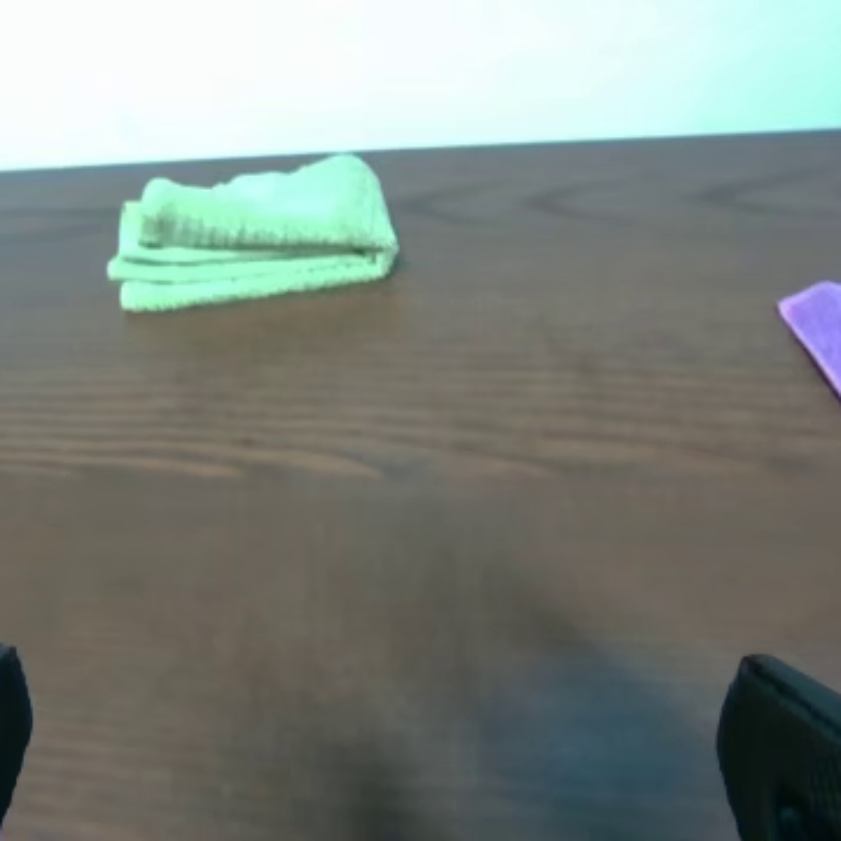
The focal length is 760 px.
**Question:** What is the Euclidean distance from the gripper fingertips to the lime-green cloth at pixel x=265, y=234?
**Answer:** About 14.2 inches

